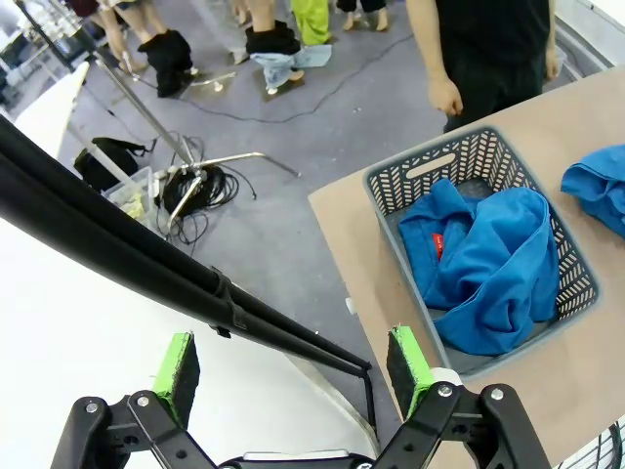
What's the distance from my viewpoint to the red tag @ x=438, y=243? 50.8 centimetres
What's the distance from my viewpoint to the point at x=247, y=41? 180.1 centimetres
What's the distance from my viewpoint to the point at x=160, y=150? 218.8 centimetres
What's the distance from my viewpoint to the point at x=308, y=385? 121.2 centimetres
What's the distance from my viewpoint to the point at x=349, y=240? 58.2 centimetres
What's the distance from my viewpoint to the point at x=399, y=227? 54.7 centimetres
